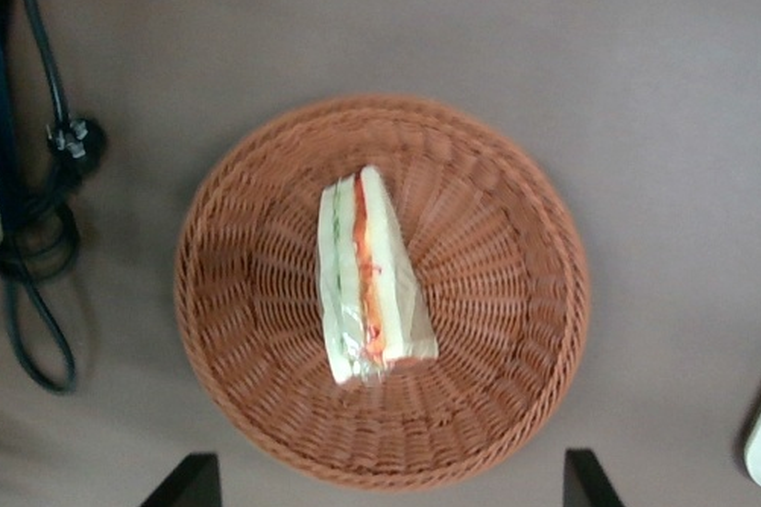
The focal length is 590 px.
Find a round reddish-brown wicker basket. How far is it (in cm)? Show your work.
Location: (486, 226)
Opposite edges: (175, 292), (588, 292)
Size in the image = 588 - 175 = 413 px
True size ≈ 29.1 cm
Depth = focal length · true size / size in the image = 590 · 29.1 / 413 = 41.6 cm
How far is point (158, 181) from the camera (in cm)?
45.2
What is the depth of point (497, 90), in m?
0.431
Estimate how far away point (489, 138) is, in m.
0.388
